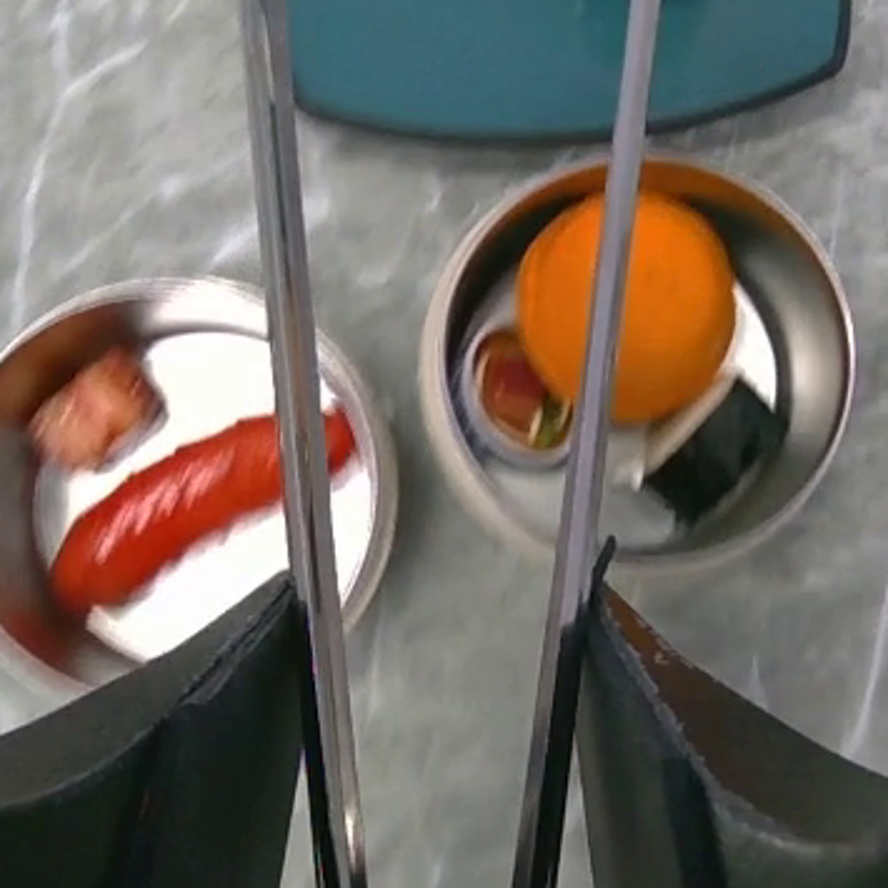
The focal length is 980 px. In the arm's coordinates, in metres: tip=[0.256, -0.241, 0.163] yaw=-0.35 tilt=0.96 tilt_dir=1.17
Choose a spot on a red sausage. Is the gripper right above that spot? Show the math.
Red sausage: at (211, 484)
Where the gripper would land: (428, 572)
Error right in the picture ≈ -0.061 m
Error up in the picture ≈ 0.024 m
Picture right, in the arm's axes = (cos(yaw), sin(yaw)) = (cos(-0.35), sin(-0.35)) = (0.939, -0.343)
Picture up, in the arm's axes = (-sin(yaw), cos(yaw)) = (0.343, 0.939)
Move = error right · picture right + error up · picture up = -0.061 · (0.939, -0.343) + 0.024 · (0.343, 0.939) = (-0.049, 0.043) m
New position = tip + move = (0.256, -0.241) + (-0.049, 0.043) = (0.207, -0.198) m
Distance to move = √((-0.049)² + 0.043²) = 0.065 m
Lined up (within 0.02 m)? 0.065 ≥ 0.02, so no
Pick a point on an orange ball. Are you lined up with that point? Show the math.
Orange ball: at (676, 328)
Where the gripper would land: (428, 572)
Error right in the picture ≈ 0.062 m
Error up in the picture ≈ 0.064 m
Picture right, in the arm's axes = (cos(yaw), sin(yaw)) = (cos(-0.35), sin(-0.35)) = (0.939, -0.343)
Picture up, in the arm's axes = (-sin(yaw), cos(yaw)) = (0.343, 0.939)
Move = error right · picture right + error up · picture up = 0.062 · (0.939, -0.343) + 0.064 · (0.343, 0.939) = (0.080, 0.039) m
New position = tip + move = (0.256, -0.241) + (0.080, 0.039) = (0.336, -0.202) m
Distance to move = √(0.080² + 0.039²) = 0.089 m
Lined up (within 0.02 m)? 0.089 ≥ 0.02, so no
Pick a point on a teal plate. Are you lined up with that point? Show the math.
Teal plate: at (461, 8)
Where the gripper would land: (428, 572)
Error right in the picture ≈ 0.006 m
Error up in the picture ≈ 0.171 m
Picture right, in the arm's axes = (cos(yaw), sin(yaw)) = (cos(-0.35), sin(-0.35)) = (0.939, -0.343)
Picture up, in the arm's axes = (-sin(yaw), cos(yaw)) = (0.343, 0.939)
Move = error right · picture right + error up · picture up = 0.006 · (0.939, -0.343) + 0.171 · (0.343, 0.939) = (0.064, 0.159) m
New position = tip + move = (0.256, -0.241) + (0.064, 0.159) = (0.320, -0.082) m
Distance to move = √(0.064² + 0.159²) = 0.171 m
Lined up (within 0.02 m)? 0.171 ≥ 0.02, so no
